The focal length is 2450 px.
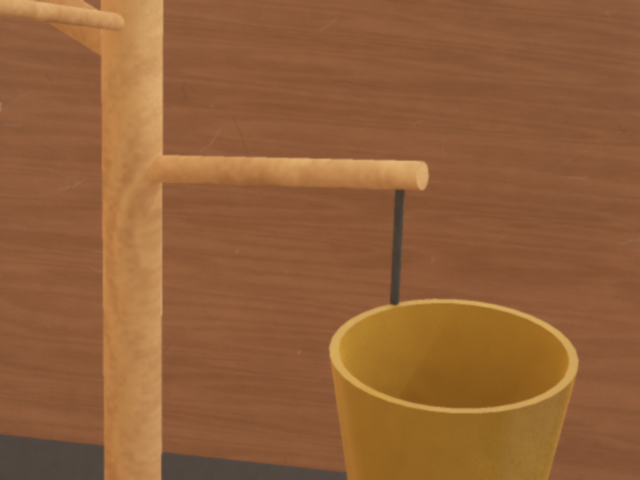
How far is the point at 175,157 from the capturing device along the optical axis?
0.867m

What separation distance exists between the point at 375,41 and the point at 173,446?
0.279 m

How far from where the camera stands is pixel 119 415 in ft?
2.981

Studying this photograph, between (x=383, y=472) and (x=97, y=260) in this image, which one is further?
(x=97, y=260)

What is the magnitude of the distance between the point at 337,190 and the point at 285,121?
0.157 feet

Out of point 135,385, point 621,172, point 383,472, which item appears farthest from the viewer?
point 621,172

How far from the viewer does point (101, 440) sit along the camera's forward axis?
1.418 metres

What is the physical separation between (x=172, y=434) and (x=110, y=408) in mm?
501

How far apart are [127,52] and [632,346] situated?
0.556m

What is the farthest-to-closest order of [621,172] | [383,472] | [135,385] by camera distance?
[621,172] > [135,385] > [383,472]

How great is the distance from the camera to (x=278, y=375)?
1.381 m

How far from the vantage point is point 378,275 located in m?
1.345

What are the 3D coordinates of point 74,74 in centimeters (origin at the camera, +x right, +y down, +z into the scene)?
(-13.3, -9.0, 132.8)

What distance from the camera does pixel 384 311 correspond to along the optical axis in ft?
2.770

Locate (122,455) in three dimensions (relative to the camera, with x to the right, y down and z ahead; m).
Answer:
(-0.074, 0.081, 0.915)

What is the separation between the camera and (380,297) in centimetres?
135.1

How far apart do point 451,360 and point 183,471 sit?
0.311 metres

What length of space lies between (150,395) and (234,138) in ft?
1.426

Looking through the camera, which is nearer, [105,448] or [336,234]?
[105,448]

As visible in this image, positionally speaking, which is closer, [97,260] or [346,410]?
[346,410]

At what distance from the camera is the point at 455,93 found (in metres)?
1.295

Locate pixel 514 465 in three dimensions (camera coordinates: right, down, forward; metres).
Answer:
(0.063, 0.073, 0.797)

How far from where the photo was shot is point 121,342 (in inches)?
35.27
